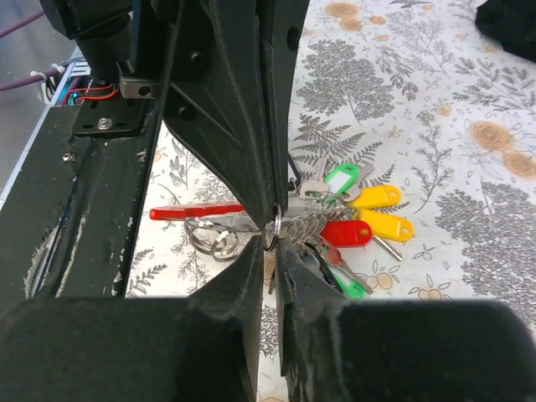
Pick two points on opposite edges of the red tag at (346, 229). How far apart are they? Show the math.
Physical span ≈ 2.1 cm
Endpoints: (346, 220), (346, 246)
Span in pixels = 246 - 220 = 26 px
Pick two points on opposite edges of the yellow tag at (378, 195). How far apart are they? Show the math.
Physical span ≈ 4.1 cm
Endpoints: (354, 199), (400, 193)
Span in pixels = sqrt((400 - 354)^2 + (199 - 193)^2) = 46 px
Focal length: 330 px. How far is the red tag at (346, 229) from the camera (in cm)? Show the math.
Distance from the camera = focal length * physical span / span in pixels = 330 * 2.1 / 26 = 26.7 cm
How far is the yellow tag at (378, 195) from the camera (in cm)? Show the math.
Distance from the camera = focal length * physical span / span in pixels = 330 * 4.1 / 46 = 29.4 cm
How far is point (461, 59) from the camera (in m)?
0.390
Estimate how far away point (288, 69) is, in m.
0.143
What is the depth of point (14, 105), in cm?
36.9
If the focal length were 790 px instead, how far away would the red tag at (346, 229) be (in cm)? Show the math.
Distance from the camera = focal length * physical span / span in pixels = 790 * 2.1 / 26 = 63.8 cm
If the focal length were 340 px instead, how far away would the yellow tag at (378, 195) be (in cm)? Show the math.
Distance from the camera = focal length * physical span / span in pixels = 340 * 4.1 / 46 = 30.3 cm
